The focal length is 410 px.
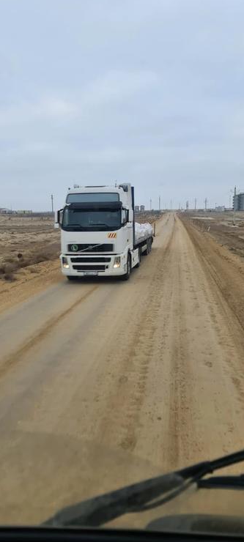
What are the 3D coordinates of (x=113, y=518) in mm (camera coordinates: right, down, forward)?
(-50, 1407, 2313)

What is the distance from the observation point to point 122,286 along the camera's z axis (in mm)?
12750

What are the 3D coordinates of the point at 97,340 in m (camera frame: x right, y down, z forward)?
(-0.42, 1.23, 7.16)

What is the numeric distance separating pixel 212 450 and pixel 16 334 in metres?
4.84

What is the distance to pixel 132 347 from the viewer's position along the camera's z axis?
22.2ft

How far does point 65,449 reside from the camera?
3.77m

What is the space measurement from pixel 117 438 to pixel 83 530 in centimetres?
194

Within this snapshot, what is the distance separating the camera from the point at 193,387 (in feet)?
17.0

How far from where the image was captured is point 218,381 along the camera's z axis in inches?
211

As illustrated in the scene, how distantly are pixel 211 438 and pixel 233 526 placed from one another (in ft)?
5.65

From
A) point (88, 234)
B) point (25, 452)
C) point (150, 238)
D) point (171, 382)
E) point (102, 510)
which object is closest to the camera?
point (102, 510)

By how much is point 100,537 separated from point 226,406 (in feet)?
9.59

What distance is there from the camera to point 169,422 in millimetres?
4330

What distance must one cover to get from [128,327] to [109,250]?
17.1ft

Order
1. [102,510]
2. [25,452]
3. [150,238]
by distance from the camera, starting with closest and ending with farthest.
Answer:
[102,510] < [25,452] < [150,238]

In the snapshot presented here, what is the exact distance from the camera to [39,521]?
9.02ft

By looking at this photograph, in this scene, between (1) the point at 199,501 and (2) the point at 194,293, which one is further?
(2) the point at 194,293

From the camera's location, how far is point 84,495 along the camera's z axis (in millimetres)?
3055

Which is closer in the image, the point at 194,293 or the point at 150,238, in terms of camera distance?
the point at 194,293

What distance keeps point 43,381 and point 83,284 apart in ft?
26.4

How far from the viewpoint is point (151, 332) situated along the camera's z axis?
7577 mm

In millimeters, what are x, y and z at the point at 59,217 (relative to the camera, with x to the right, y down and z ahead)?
(-2034, -1758, 13332)

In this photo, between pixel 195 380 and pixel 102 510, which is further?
pixel 195 380
